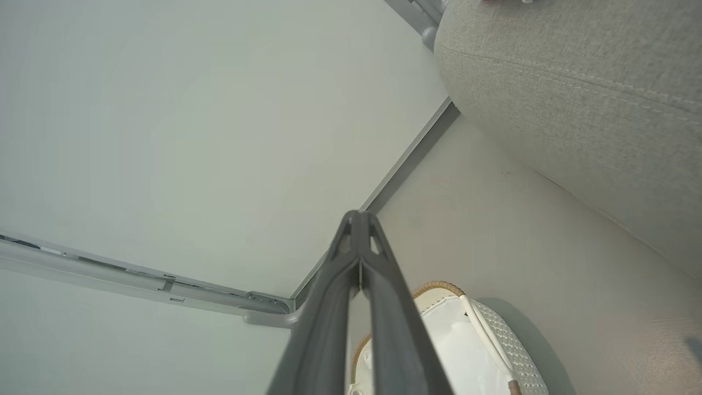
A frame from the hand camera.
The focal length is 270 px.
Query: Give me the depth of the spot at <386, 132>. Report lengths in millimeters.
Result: 721 mm
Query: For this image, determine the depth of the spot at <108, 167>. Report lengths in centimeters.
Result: 63 cm
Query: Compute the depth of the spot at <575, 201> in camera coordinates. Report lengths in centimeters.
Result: 44 cm
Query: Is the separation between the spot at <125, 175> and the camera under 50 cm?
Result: no
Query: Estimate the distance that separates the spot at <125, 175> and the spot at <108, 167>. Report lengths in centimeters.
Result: 4 cm
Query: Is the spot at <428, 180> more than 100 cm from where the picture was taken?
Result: no
